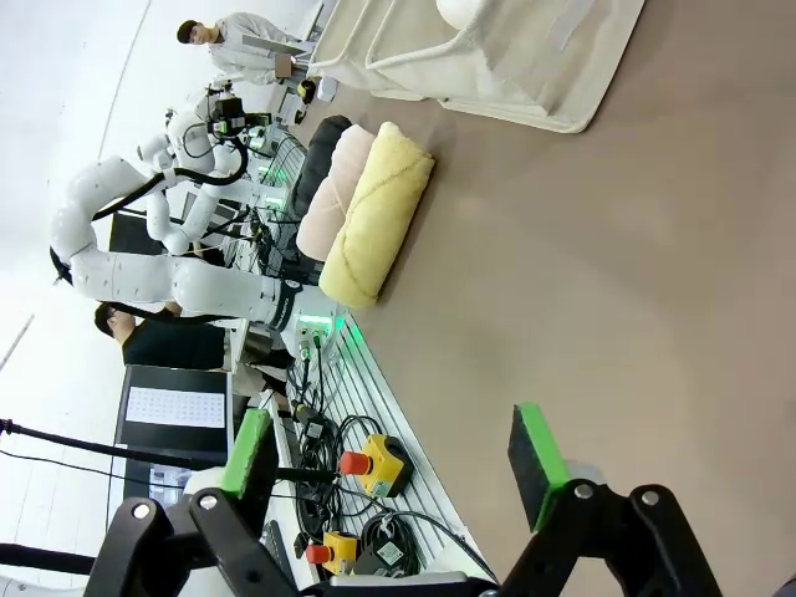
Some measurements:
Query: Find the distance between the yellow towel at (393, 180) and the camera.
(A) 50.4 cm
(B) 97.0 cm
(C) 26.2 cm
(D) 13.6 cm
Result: (A) 50.4 cm
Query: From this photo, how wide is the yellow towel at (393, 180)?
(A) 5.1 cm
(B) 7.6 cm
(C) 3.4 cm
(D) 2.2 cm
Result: (B) 7.6 cm
